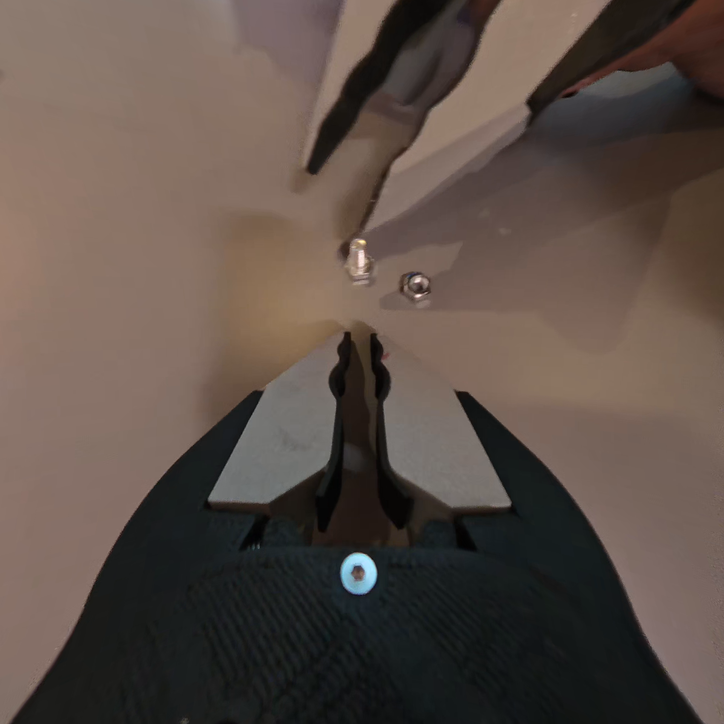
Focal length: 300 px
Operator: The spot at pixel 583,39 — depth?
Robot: Roughly 8.1 centimeters
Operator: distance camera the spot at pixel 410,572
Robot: Roughly 5.0 centimeters
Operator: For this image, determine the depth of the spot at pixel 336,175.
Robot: Roughly 18.0 centimeters
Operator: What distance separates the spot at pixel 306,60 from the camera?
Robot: Roughly 19.9 centimeters
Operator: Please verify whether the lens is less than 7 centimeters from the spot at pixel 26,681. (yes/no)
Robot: No
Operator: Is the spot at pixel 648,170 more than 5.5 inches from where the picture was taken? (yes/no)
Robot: Yes
